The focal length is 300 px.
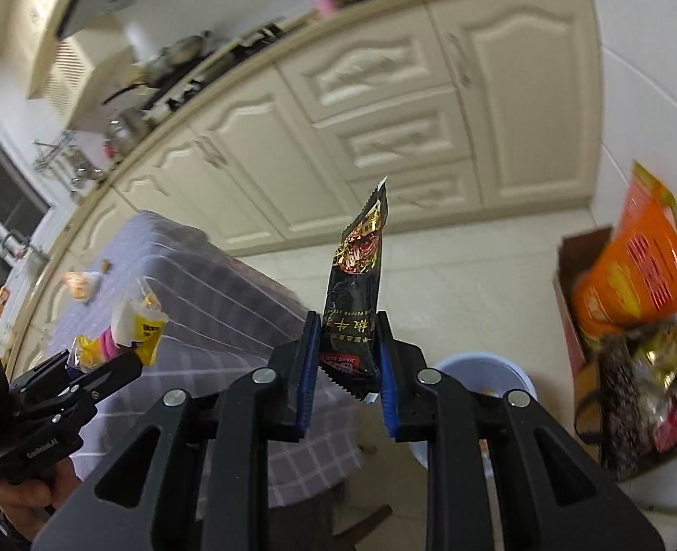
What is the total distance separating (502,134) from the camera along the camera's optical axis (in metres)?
0.631

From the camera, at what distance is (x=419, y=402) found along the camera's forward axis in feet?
0.247

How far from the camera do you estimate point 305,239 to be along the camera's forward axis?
49.18 inches

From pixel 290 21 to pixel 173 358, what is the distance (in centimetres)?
119.0

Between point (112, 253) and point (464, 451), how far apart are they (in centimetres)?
60.3

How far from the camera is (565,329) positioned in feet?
1.953

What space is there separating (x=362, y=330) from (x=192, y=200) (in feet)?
4.247

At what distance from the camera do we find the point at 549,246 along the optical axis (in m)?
0.781

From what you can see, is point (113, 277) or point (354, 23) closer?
point (113, 277)

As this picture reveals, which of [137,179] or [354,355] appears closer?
[354,355]

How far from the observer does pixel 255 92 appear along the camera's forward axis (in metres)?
0.687

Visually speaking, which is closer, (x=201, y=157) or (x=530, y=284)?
(x=530, y=284)

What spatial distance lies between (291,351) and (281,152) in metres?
0.877

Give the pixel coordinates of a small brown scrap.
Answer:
(104,266)

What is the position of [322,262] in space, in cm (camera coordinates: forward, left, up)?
(121.6, 6.5, 5.5)

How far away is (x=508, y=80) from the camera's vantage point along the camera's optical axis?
49.9cm

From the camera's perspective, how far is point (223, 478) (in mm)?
46

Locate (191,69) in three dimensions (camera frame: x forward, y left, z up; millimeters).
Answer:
(862, 601, 799)

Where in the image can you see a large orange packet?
(633, 273)

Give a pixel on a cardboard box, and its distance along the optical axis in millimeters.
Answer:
(573,258), 608 millimeters
